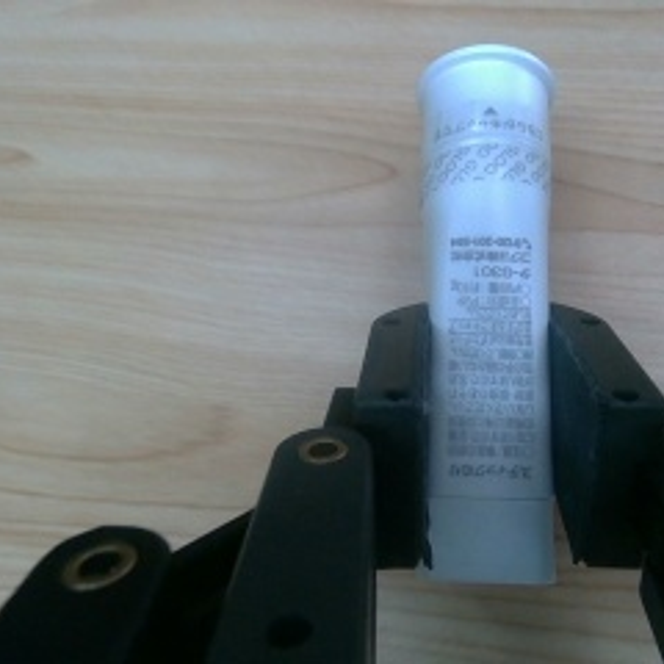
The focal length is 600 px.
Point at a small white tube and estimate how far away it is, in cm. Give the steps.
Location: (485, 87)
Edge pixels: (485, 45), (485, 582)
Apparent size = 582 - 45 = 537 px
Actual size: about 8.0 cm
Depth = focal length * actual size / apparent size = 600 * 8.0 / 537 = 8.9 cm
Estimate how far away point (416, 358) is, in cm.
8.3
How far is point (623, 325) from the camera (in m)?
0.120
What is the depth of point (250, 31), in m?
0.159
